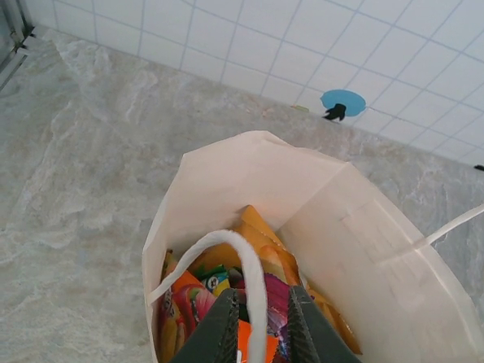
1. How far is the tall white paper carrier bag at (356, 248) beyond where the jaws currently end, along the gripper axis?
Approx. 12.1cm.
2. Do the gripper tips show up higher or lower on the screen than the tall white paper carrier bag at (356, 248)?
Lower.
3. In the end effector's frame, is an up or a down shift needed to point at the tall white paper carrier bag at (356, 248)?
Down.
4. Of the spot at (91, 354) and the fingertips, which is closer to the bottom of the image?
The spot at (91, 354).
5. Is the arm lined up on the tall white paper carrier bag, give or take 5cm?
No.
